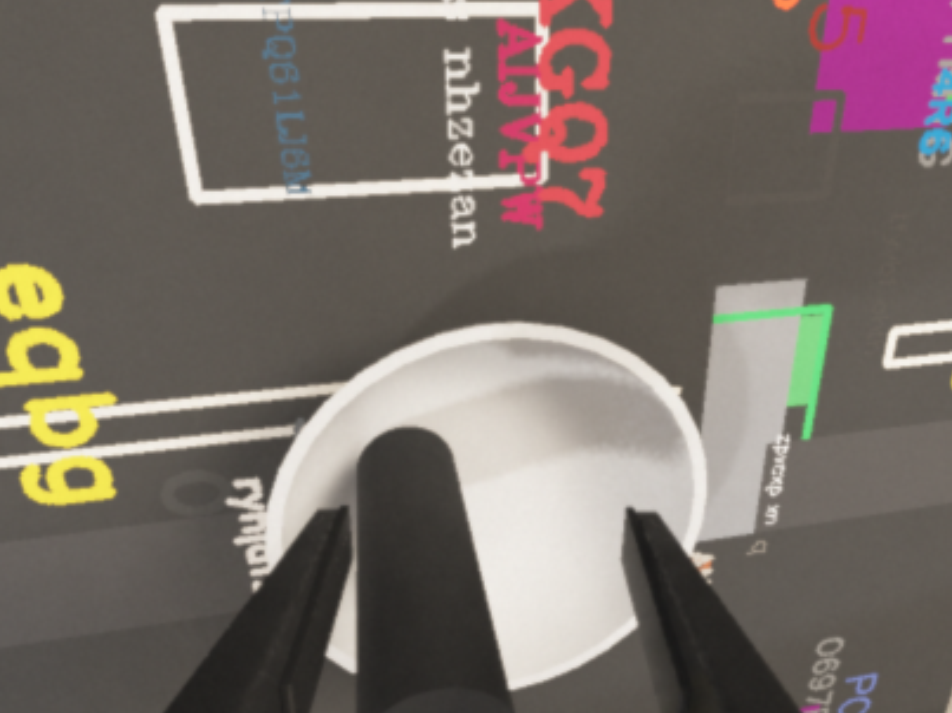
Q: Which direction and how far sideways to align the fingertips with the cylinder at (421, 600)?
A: Left by 1.1 cm
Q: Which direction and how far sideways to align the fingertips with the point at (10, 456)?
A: Left by 10.7 cm
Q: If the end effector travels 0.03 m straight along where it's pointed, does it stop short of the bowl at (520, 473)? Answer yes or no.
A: Yes
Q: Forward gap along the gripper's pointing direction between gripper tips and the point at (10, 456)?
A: About 4.0 cm
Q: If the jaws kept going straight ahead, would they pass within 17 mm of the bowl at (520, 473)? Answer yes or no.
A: No
